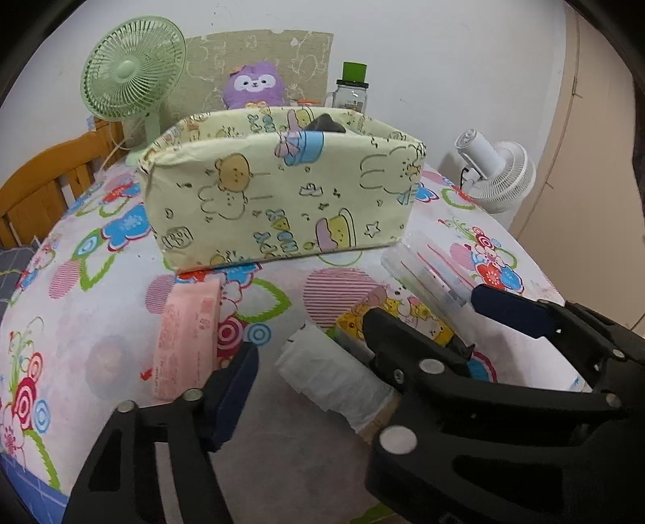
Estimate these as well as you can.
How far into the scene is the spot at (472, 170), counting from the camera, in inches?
~24.2 inches
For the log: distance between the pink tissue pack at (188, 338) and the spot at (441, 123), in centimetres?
~88.4 centimetres
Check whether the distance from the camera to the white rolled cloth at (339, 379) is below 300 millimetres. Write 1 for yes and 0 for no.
1
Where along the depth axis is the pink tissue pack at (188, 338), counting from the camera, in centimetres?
~12.8 centimetres
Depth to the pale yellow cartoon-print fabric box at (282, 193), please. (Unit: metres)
~0.146 metres
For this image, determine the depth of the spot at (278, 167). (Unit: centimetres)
~13.2 centimetres
